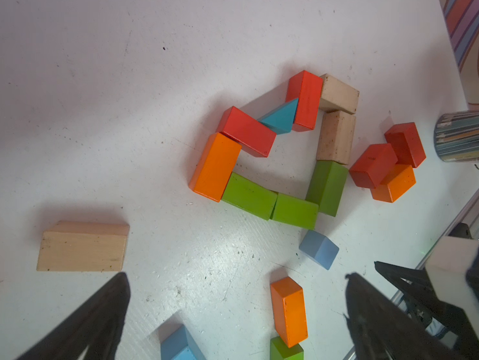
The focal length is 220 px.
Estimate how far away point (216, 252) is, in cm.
24.4
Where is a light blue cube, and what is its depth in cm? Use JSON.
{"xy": [180, 348], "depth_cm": 20.9}
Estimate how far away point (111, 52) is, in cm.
20.4
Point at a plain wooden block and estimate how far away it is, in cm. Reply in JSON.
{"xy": [82, 247], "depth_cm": 17.5}
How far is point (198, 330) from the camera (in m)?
0.24
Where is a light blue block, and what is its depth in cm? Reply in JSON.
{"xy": [318, 247], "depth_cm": 26.8}
